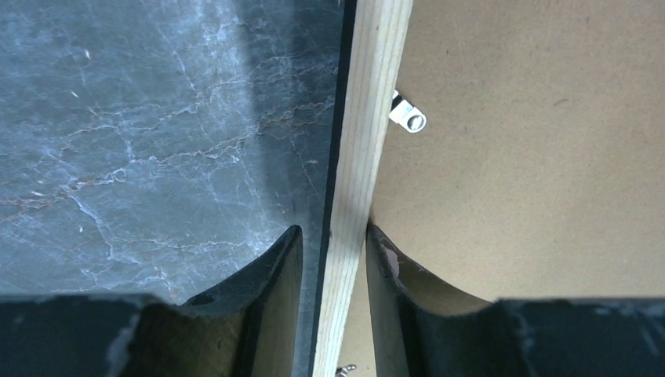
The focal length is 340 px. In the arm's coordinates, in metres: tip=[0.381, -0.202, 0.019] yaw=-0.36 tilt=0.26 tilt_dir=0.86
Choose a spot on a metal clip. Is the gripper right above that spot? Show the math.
Metal clip: pixel (405, 115)
Going straight down, the gripper lands at: (333, 231)
Offset right in the picture: about 0.025 m
Offset up in the picture: about 0.054 m
Picture right, in the arm's axes = (cos(yaw), sin(yaw)) = (cos(-0.36), sin(-0.36)) = (0.936, -0.352)
Picture up, in the arm's axes = (-sin(yaw), cos(yaw)) = (0.352, 0.936)
Move = offset right * picture right + offset up * picture up = 0.025 * (0.936, -0.352) + 0.054 * (0.352, 0.936) = (0.042, 0.042) m
Goal = tip + move = (0.381, -0.202) + (0.042, 0.042) = (0.423, -0.160) m
Distance to move = sqrt(0.042^2 + 0.042^2) = 0.059 m
Lined up (within 0.02 m)? 0.059 >= 0.02, so no
